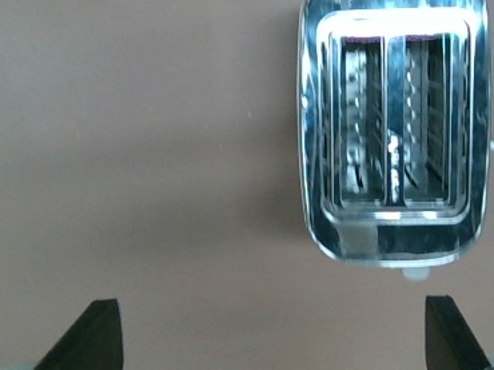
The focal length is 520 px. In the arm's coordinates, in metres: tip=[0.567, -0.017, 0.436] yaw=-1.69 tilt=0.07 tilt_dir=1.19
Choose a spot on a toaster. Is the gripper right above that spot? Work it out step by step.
Toaster: pixel (398, 130)
Going straight down, the gripper lands at: (314, 160)
Gap right in the image: about 0.068 m
Gap up in the image: about 0.024 m
Image right, in the arm's axes = (cos(yaw), sin(yaw)) = (cos(-1.69), sin(-1.69)) = (-0.119, -0.993)
Image up, in the arm's axes = (-sin(yaw), cos(yaw)) = (0.993, -0.119)
Move = gap right * image right + gap up * image up = 0.068 * (-0.119, -0.993) + 0.024 * (0.993, -0.119) = (0.016, -0.070) m
New position = tip + move = (0.567, -0.017) + (0.016, -0.070) = (0.583, -0.087) m
Length of the move = sqrt(0.016^2 + (-0.070)^2) = 0.072 m
Lined up (within 0.02 m)? 0.072 >= 0.02, so no
